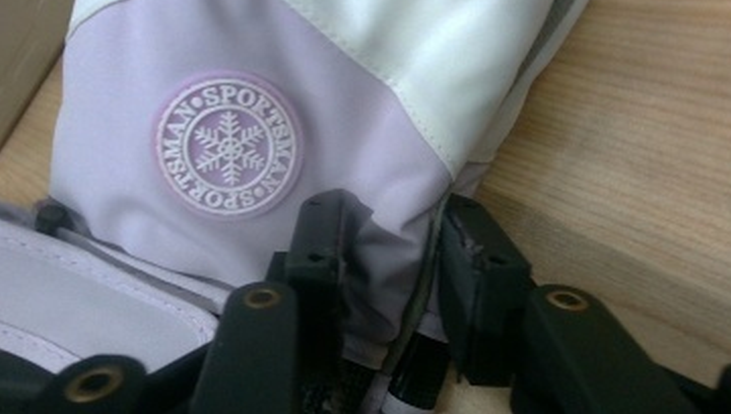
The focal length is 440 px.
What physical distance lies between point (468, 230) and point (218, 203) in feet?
0.177

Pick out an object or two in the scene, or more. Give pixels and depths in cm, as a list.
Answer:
- round snowflake badge [230,145]: 9.4 cm

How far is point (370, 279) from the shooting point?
3.64 inches

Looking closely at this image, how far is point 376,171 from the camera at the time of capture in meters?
0.095

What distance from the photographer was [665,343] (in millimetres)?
98

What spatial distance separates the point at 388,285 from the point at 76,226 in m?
0.087

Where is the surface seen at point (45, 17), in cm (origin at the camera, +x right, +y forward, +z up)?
(-17.1, 22.7, 10.2)

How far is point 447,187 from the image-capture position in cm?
9.4

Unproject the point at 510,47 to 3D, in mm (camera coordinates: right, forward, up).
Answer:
(29, 89, 32)

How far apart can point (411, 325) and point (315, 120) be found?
49mm

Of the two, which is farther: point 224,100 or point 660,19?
point 660,19

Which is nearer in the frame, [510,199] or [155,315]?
[155,315]

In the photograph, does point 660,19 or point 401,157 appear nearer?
point 401,157

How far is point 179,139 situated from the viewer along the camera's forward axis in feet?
0.307

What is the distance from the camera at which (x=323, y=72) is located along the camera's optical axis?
9.3 centimetres

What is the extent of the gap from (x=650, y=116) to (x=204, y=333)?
119 mm

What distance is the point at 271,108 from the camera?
0.305ft

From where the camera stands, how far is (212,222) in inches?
3.85
